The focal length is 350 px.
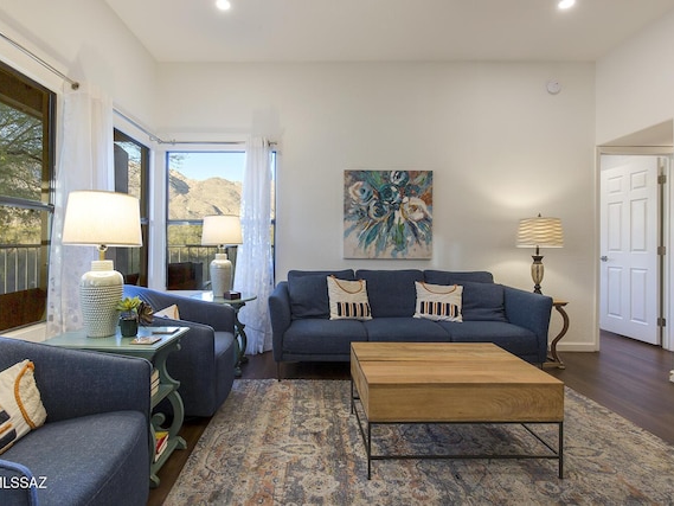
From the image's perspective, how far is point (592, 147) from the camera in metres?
3.80

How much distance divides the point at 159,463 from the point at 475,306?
2.76 metres

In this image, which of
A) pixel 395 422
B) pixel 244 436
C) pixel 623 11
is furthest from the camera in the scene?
pixel 623 11

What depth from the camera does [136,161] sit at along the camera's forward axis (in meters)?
3.39

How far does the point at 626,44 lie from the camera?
11.3 feet

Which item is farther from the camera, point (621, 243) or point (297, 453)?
point (621, 243)

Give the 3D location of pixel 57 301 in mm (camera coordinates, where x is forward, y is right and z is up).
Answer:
(2051, -1714, -297)

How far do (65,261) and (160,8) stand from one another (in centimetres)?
219

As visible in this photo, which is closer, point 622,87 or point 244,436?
point 244,436

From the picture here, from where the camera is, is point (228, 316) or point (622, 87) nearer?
point (228, 316)

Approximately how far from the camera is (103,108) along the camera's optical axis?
2.37 metres

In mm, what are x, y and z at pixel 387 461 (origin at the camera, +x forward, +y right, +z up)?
(1771, 253, -1052)

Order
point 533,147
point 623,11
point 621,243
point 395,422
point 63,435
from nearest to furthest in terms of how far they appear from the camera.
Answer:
point 63,435, point 395,422, point 623,11, point 533,147, point 621,243

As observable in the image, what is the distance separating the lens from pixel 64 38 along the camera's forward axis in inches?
86.1

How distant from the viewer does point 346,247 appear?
12.0ft

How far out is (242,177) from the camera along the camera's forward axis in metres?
3.71

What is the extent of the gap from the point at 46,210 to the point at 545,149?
14.6 feet

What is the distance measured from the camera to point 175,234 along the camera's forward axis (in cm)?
370

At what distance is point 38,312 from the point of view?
2149mm

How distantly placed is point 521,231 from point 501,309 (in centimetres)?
82

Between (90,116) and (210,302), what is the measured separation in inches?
59.5

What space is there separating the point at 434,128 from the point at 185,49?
8.67 ft

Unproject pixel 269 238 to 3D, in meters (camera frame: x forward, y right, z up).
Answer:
(3.52, -0.69, 0.15)
